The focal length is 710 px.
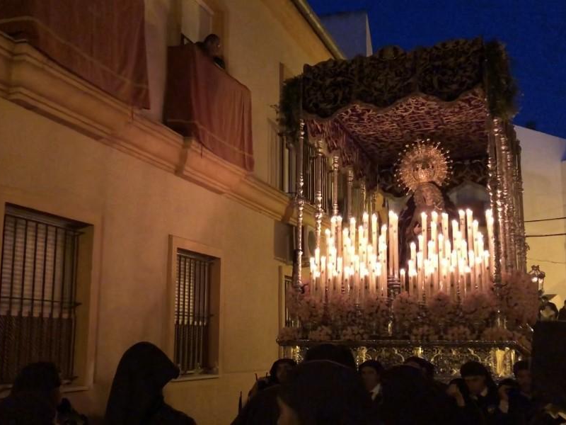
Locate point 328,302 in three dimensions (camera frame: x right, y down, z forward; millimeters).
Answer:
(539, 1058, 8423)

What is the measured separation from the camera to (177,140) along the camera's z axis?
322 inches

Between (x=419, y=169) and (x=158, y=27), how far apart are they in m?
4.59

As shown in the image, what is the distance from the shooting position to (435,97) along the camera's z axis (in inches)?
337

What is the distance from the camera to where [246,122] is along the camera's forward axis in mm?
9913

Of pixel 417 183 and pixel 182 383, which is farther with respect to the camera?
pixel 417 183

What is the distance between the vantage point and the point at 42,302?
6.38 m

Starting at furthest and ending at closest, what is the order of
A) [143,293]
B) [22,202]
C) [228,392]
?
[228,392] > [143,293] > [22,202]

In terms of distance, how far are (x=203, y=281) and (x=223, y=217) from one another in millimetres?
940

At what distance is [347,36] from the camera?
17471mm

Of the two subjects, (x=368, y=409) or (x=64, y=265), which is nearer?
(x=368, y=409)

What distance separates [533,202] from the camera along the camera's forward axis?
2351cm

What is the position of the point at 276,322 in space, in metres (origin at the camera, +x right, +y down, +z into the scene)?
(-0.11, 1.74, 11.28)

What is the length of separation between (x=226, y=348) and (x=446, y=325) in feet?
10.2

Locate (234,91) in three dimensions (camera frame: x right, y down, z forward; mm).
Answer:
(-652, -1621, 9577)

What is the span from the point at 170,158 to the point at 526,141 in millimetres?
18597

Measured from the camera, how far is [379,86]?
892 centimetres

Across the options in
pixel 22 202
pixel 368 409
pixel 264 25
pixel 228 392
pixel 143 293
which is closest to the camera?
pixel 368 409

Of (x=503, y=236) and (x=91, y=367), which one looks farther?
(x=503, y=236)

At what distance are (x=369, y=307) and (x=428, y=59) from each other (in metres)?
3.09

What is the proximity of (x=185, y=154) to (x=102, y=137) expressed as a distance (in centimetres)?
152

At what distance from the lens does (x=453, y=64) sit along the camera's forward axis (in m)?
8.56

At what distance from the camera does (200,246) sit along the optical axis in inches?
355
